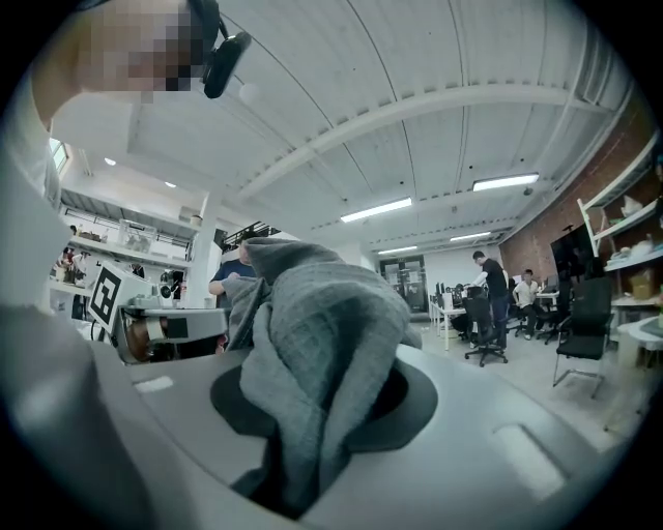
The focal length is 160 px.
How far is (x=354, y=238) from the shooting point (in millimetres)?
4737

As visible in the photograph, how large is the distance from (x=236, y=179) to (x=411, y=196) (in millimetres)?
3103

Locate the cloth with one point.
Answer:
[311,343]

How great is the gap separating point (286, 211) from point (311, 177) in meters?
1.190

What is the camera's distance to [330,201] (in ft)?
9.522

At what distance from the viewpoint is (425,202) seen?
2.771 m

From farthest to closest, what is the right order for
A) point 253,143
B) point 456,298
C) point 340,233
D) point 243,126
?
point 340,233 > point 456,298 > point 253,143 > point 243,126

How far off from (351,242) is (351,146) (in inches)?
126.15

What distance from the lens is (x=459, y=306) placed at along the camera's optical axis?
8.047ft

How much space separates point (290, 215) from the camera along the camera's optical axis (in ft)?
11.157

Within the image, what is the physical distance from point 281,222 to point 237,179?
1393 mm

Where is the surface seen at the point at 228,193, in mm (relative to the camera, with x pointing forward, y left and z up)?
(2304, 1761, 1191)

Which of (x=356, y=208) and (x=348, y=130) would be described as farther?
(x=356, y=208)

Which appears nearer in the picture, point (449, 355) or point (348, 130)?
point (348, 130)

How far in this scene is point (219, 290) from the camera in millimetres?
1144

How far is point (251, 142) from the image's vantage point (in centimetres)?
153.4

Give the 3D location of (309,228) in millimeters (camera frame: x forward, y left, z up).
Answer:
(4059, 564, 891)

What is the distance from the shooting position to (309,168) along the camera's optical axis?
2.052 metres
